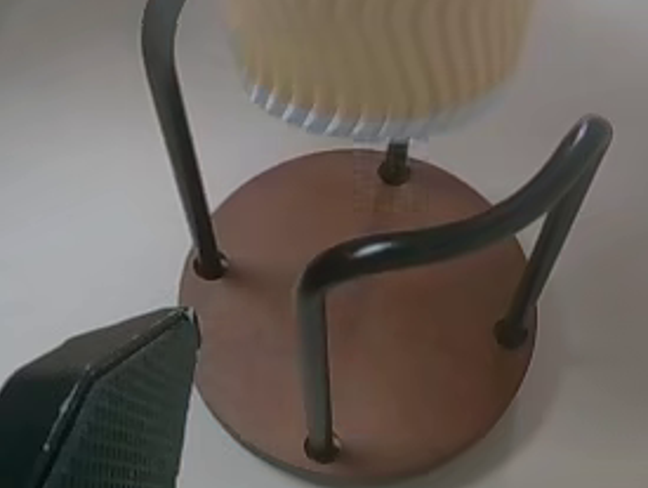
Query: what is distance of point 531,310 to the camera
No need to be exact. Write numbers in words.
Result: two hundred seventy millimetres
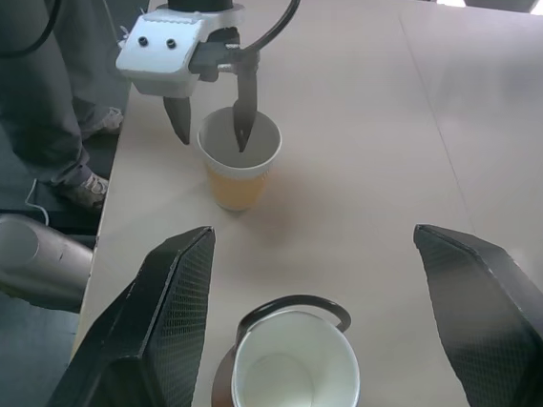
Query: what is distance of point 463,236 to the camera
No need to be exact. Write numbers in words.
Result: eighty-six millimetres
